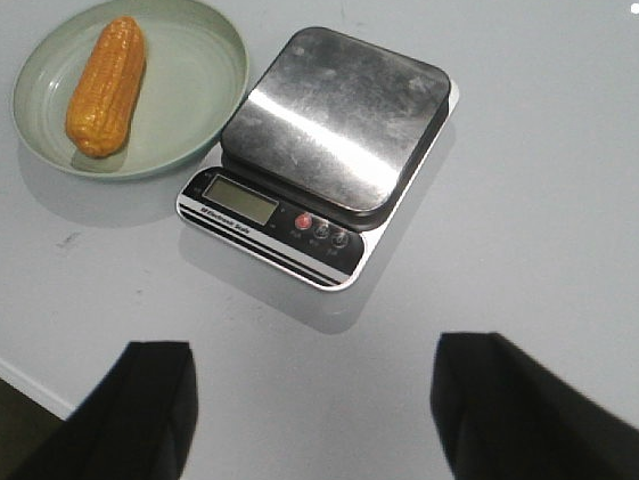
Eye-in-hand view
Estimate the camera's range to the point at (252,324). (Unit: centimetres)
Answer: It's roughly 38.2 centimetres from the lens.
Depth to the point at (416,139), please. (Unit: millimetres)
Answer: Maybe 398 millimetres.
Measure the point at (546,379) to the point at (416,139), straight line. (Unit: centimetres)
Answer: About 31.9 centimetres apart.
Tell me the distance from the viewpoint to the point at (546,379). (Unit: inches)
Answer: Somewhere near 3.7 inches.
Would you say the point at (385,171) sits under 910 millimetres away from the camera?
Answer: yes
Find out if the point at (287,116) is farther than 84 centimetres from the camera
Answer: no
